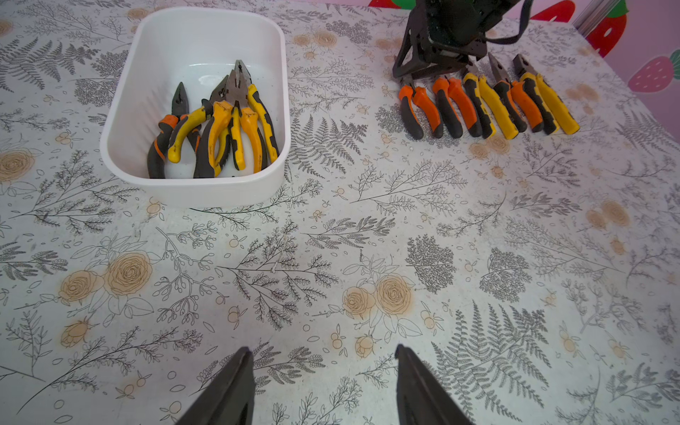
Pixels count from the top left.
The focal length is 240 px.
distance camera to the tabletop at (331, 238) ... 25.3 cm
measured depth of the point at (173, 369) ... 19.4 cm
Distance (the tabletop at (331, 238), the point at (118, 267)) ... 20.1 cm
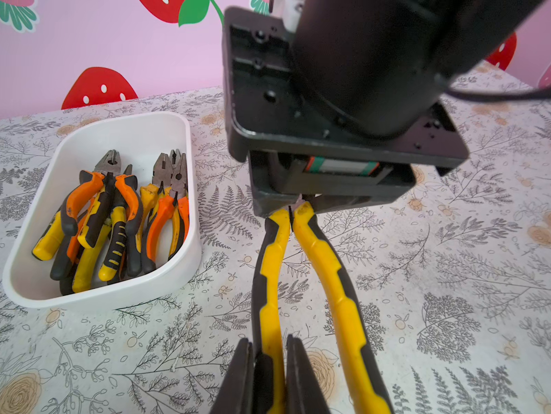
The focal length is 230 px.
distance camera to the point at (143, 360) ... 21.2 cm
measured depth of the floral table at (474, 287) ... 23.8 cm
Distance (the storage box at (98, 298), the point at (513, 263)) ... 41.7 cm
